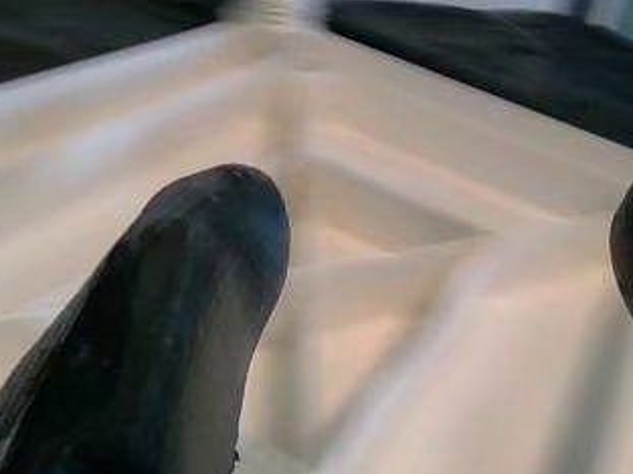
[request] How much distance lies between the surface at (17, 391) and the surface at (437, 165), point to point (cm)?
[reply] The surface at (17, 391) and the surface at (437, 165) are 31.7 centimeters apart.
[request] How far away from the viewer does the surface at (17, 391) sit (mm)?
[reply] The surface at (17, 391) sits 67 millimeters from the camera.
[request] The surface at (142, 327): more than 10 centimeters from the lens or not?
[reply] No.
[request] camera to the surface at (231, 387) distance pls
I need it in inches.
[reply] From the lens, the surface at (231, 387) is about 3.2 inches away.
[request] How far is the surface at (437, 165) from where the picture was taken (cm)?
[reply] From the viewpoint of this photo, the surface at (437, 165) is 37.1 centimeters away.
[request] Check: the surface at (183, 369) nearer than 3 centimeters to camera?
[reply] No.
